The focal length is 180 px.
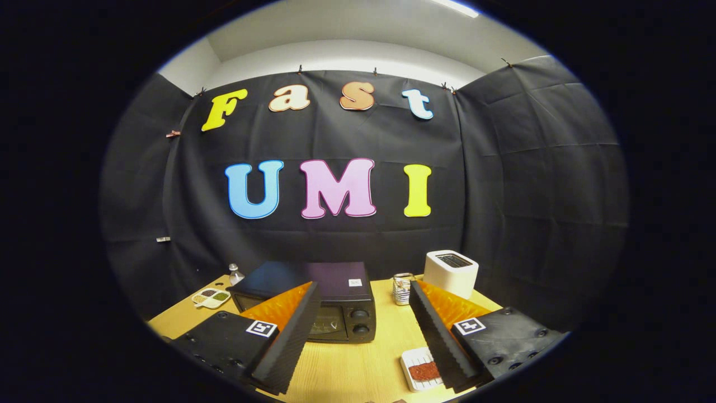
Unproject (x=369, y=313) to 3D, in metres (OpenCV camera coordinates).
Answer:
(0.012, 0.239, 0.309)

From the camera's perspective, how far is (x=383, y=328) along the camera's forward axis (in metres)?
0.40

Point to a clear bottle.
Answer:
(235, 273)

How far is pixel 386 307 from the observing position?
0.51 meters

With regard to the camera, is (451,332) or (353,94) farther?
(353,94)

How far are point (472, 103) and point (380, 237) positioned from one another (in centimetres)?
111.9

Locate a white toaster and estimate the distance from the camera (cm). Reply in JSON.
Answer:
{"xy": [451, 272], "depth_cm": 42.7}

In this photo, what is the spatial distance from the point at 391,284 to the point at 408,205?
0.45m

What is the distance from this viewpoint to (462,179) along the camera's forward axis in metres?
0.96

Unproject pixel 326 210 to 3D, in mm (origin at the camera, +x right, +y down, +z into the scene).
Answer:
(-169, 9, 828)

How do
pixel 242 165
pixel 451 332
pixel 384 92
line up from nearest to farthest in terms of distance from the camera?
pixel 451 332 → pixel 242 165 → pixel 384 92

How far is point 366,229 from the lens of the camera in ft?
2.83

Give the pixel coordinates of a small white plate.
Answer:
(411, 358)

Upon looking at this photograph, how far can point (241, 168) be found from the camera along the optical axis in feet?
2.42

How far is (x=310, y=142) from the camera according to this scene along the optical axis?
80.0 centimetres

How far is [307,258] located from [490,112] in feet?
4.47

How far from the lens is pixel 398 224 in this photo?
2.926ft

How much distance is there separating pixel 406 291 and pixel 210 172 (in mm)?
1092

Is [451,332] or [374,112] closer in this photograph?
[451,332]

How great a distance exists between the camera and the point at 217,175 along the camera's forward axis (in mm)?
705
